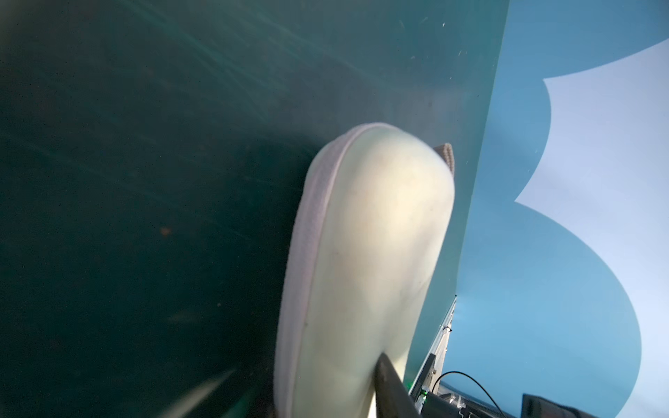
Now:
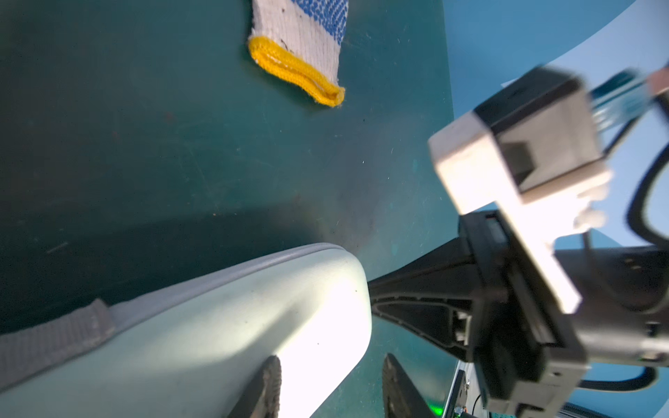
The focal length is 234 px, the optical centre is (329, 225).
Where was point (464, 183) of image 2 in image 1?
moved
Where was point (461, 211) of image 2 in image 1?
moved
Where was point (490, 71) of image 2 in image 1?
[537, 52]
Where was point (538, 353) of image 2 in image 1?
moved
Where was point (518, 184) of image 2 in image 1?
moved
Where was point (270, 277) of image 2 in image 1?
moved
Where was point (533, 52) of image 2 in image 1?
[585, 41]
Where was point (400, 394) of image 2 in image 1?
on the gripper
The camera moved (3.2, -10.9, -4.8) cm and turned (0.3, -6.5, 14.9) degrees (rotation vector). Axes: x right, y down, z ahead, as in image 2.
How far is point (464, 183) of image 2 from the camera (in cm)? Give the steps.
Same point in image 1: it moved, so can't triangulate
Estimated depth ≈ 8.4 cm
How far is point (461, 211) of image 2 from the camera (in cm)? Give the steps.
Same point in image 1: it moved, so can't triangulate
Estimated depth ≈ 9.1 cm
